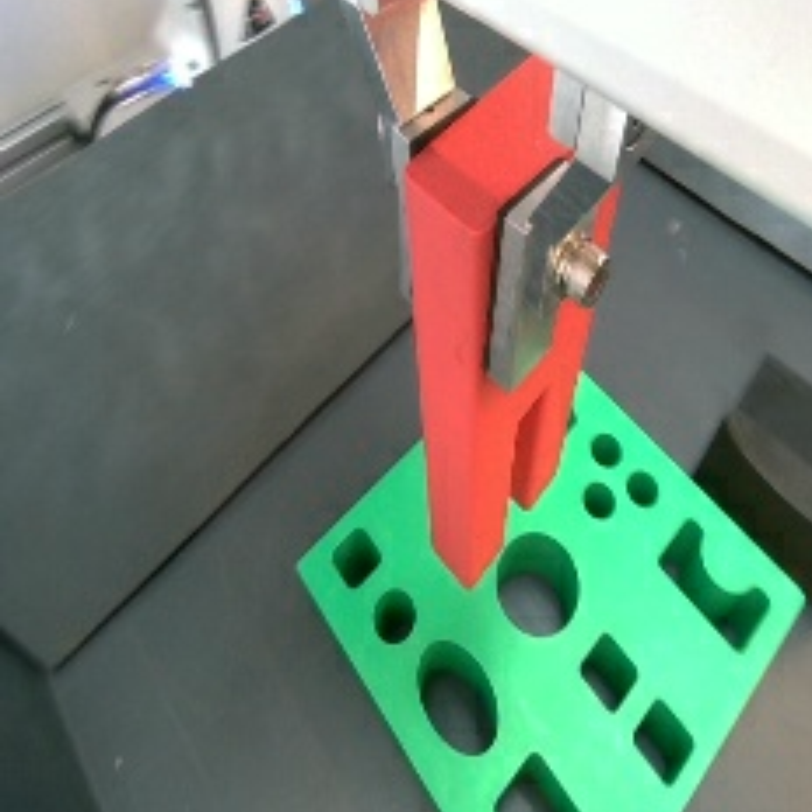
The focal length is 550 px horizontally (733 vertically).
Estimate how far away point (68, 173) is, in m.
0.360
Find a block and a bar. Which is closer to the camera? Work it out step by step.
Block: pixel (561, 642), depth ≈ 33.1 cm
Bar: pixel (474, 341), depth ≈ 13.7 cm
Comparison: 13.7 < 33.1
Closer to the camera: bar
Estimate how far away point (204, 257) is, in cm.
40.4
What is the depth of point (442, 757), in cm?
30.6
